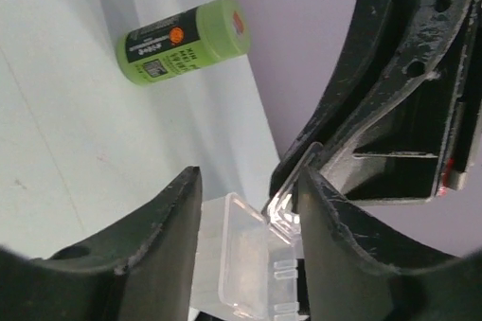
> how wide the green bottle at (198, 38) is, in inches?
1.8 in.
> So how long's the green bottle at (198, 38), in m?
0.113 m.
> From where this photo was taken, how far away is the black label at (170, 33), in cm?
33.2 cm.
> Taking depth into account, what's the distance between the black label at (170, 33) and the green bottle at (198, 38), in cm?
2.5 cm.
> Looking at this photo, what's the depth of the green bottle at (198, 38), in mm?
325 mm.
